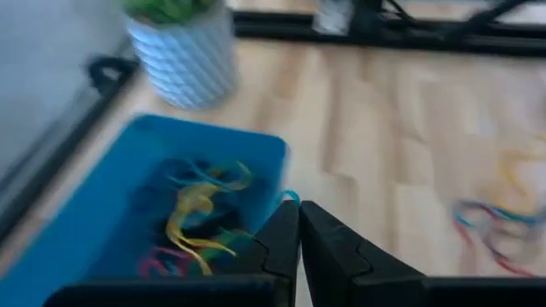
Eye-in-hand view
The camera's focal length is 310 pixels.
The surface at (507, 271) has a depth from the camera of 10.9 inches.
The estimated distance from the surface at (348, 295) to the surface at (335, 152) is 12.9 inches.
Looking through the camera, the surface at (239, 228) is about 12.0 inches away.
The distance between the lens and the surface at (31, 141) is 63.9 inches.
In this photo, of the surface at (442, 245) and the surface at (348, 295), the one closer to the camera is the surface at (348, 295).
